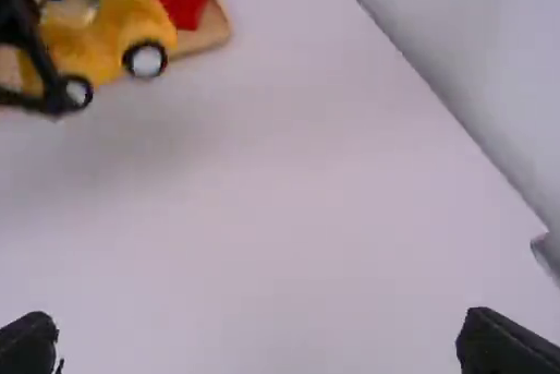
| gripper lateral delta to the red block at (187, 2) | Left 8 centimetres |
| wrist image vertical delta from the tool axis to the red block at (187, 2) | Up 4 centimetres |
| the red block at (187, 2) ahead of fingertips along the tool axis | 43 centimetres |
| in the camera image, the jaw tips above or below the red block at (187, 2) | Below |
